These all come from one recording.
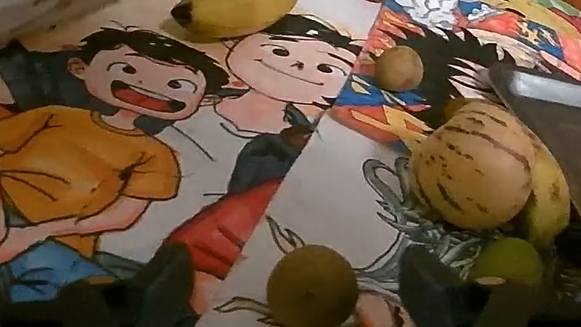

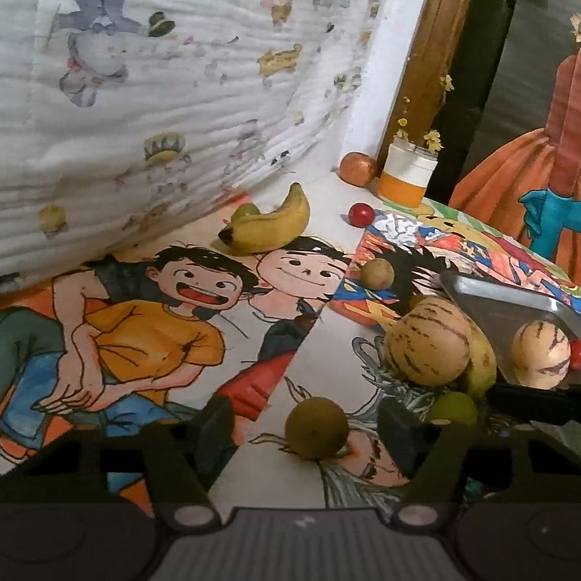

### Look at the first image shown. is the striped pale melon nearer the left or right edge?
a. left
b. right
b

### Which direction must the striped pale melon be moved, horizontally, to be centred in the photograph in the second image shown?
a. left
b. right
a

